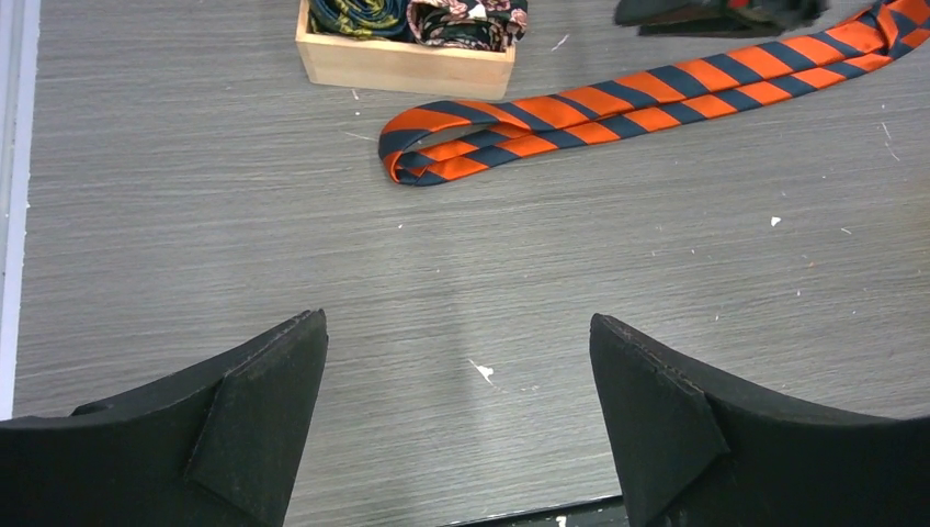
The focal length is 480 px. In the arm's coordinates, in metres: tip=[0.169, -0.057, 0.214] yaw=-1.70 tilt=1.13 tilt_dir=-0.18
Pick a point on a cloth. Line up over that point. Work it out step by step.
Cloth: pixel (469, 24)
Going straight down, the gripper lands at: (431, 360)
Error right in the image ≈ 0.020 m
Error up in the image ≈ 0.226 m
Image right, in the arm's axes = (cos(yaw), sin(yaw)) = (cos(-1.70), sin(-1.70)) = (-0.129, -0.992)
Image up, in the arm's axes = (-sin(yaw), cos(yaw)) = (0.992, -0.129)
Move = error right × image right + error up × image up = 0.020 × (-0.129, -0.992) + 0.226 × (0.992, -0.129) = (0.222, -0.049) m
Target = tip + move = (0.169, -0.057) + (0.222, -0.049) = (0.391, -0.106) m
Distance to move = √(0.222² + (-0.049)²) = 0.227 m
Lined up before moving (within 0.02 m)? 0.227 ≥ 0.02, so no
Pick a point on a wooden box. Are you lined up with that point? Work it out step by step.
Wooden box: pixel (376, 65)
Going straight down, the gripper lands at: (431, 360)
Error right in the image ≈ -0.047 m
Error up in the image ≈ 0.217 m
Image right, in the arm's axes = (cos(yaw), sin(yaw)) = (cos(-1.70), sin(-1.70)) = (-0.129, -0.992)
Image up, in the arm's axes = (-sin(yaw), cos(yaw)) = (0.992, -0.129)
Move = error right × image right + error up × image up = -0.047 × (-0.129, -0.992) + 0.217 × (0.992, -0.129) = (0.221, 0.019) m
Target = tip + move = (0.169, -0.057) + (0.221, 0.019) = (0.390, -0.038) m
Distance to move = √(0.221² + 0.019²) = 0.222 m
Lined up (within 0.02 m)? 0.222 ≥ 0.02, so no
